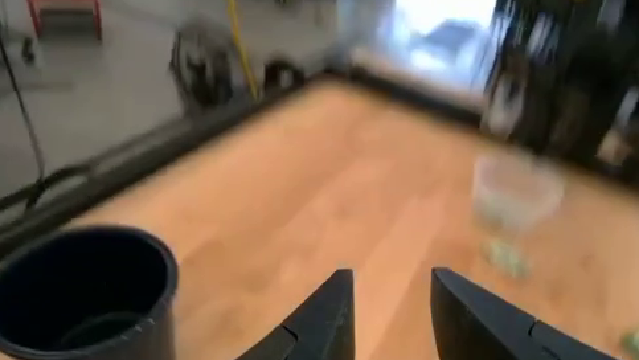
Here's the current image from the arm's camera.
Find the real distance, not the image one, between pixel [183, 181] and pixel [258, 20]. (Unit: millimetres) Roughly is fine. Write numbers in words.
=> Three thousand eight hundred thirty-eight millimetres.
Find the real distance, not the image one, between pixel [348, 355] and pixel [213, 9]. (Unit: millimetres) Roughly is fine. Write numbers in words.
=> Four thousand three hundred seventy-five millimetres.
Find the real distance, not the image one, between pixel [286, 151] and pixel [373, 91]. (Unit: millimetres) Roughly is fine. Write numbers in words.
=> Two hundred sixty-nine millimetres.
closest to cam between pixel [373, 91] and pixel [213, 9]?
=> Pixel [373, 91].
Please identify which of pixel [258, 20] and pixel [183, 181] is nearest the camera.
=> Pixel [183, 181].
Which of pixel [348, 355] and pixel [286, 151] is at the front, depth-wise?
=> Pixel [348, 355].
